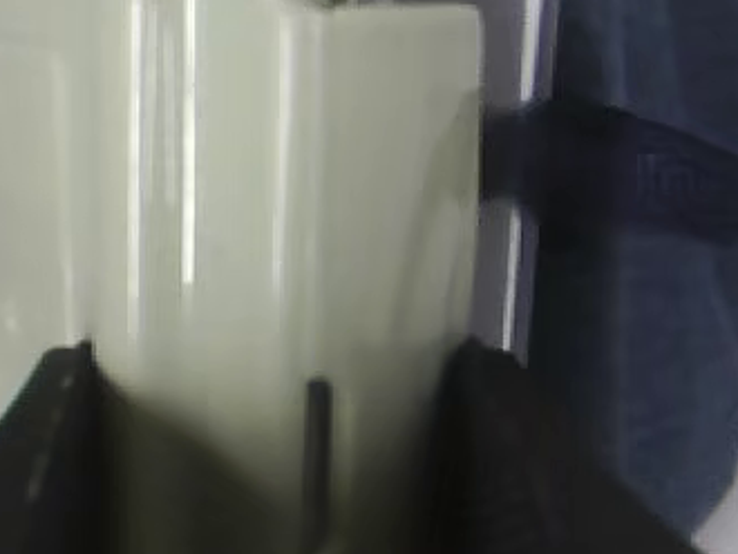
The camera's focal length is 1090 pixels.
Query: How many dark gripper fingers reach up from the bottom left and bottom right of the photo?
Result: There are two dark gripper fingers.
Query: Which is closer to where the photo was taken from, the surface at (10, 179) or the point @ (126, 137)?
Result: the point @ (126, 137)
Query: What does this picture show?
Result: A blurry close-up of a pale, glossy object with straight vertical edges, with dark gripper parts at the bottom and dark blue material on the right.
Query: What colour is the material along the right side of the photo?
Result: Dark blue
